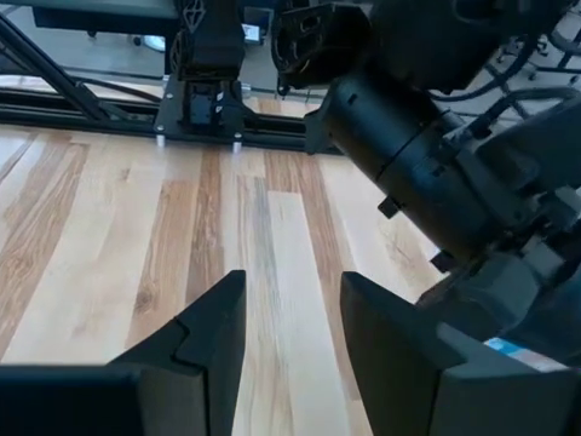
1. How far back from the lens is the surface at column 352, row 355? (Unit: cm)
9.6 centimetres.
2. Estimate the camera's range to the surface at column 443, row 44. (Unit: cm)
16.9 centimetres.
3. If you measured from the camera, would the surface at column 86, row 167 or the surface at column 39, row 333 be closer?
The surface at column 39, row 333.
4. I need to know if the surface at column 306, row 223 is closer than 30 centimetres to the camera. Return a boolean.
False
5. Which one is closer to the lens, the surface at column 92, row 193 or the surface at column 577, row 313, in this image?
The surface at column 577, row 313.
